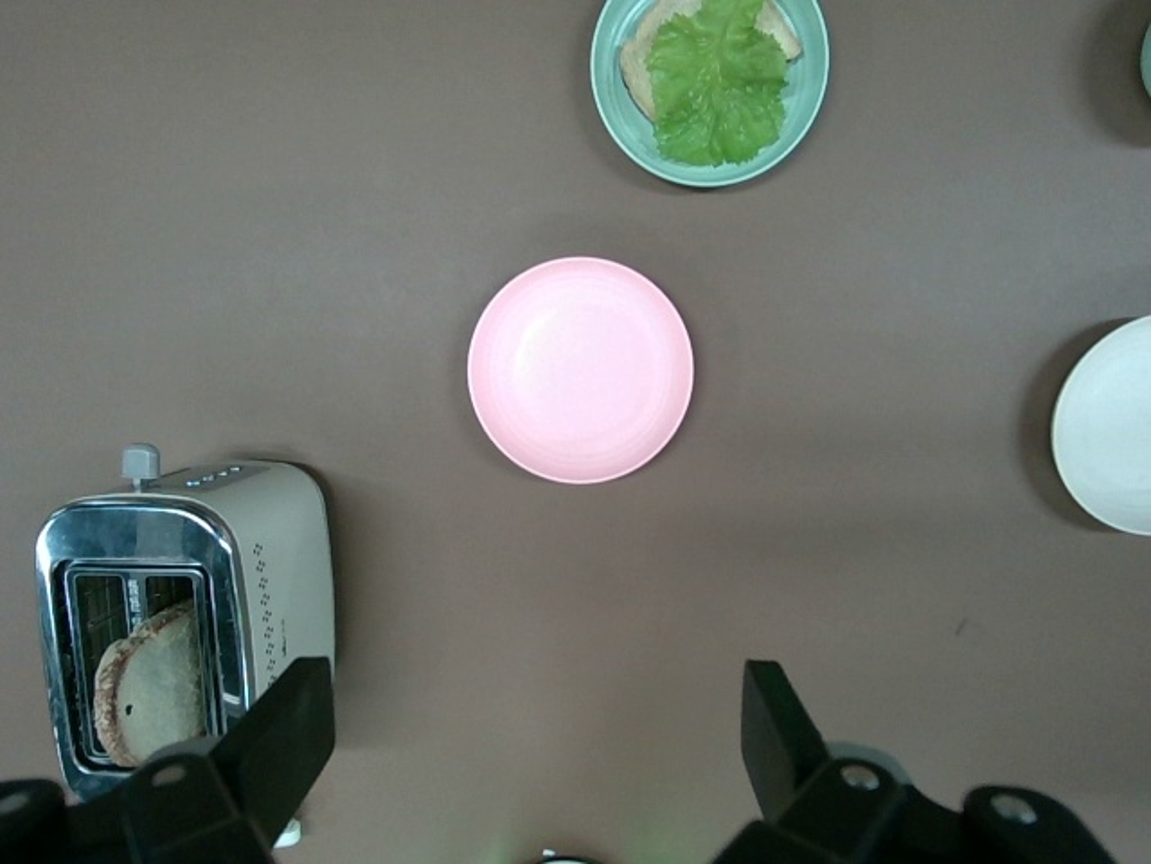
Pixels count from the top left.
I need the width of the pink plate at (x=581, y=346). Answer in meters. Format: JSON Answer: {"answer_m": 0.198}
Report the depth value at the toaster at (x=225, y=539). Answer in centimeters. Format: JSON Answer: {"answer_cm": 49.2}
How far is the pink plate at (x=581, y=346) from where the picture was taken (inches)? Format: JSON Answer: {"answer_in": 24.8}
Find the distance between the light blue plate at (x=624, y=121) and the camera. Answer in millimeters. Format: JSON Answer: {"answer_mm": 594}
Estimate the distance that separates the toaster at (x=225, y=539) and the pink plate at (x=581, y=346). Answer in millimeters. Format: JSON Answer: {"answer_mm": 327}
